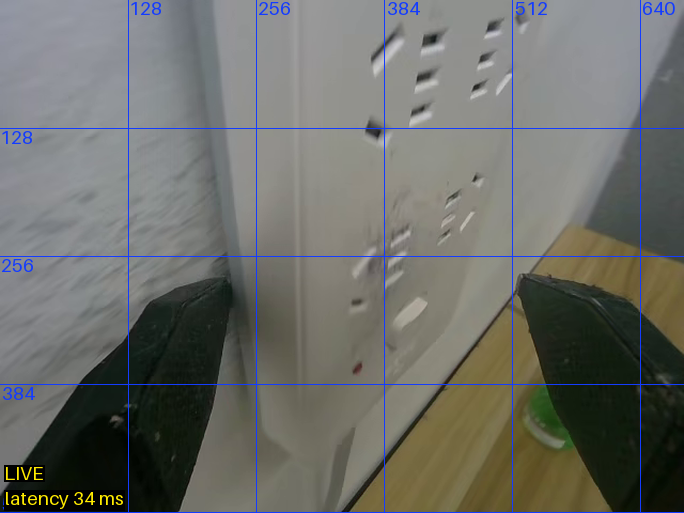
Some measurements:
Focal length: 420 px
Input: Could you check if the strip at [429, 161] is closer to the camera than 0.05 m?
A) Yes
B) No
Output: B
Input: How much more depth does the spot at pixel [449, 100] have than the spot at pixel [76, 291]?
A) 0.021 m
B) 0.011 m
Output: A
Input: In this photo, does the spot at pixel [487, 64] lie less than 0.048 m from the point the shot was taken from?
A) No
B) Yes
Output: A
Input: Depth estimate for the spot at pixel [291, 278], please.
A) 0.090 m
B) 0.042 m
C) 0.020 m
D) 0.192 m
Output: A
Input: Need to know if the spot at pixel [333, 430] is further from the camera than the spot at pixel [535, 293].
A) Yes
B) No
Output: A
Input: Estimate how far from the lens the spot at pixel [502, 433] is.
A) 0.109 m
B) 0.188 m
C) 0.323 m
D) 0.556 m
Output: C
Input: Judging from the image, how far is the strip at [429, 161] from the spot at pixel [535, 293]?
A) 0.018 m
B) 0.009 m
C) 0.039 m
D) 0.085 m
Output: C
